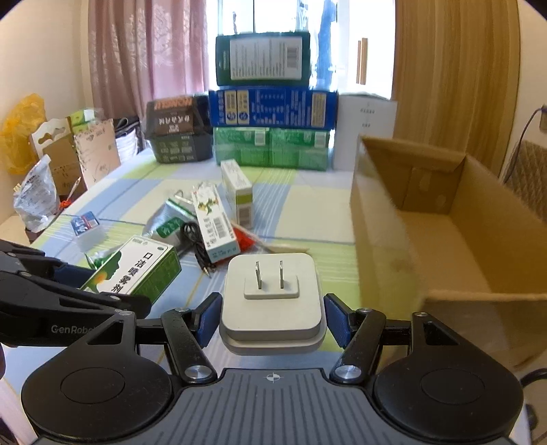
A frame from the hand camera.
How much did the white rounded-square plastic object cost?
The photo doesn't show what the white plastic object cost, so I can't tell.
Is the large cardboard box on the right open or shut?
Open
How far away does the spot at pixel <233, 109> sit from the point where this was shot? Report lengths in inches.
It's roughly 18.4 inches from the lens.
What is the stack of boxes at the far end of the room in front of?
A window
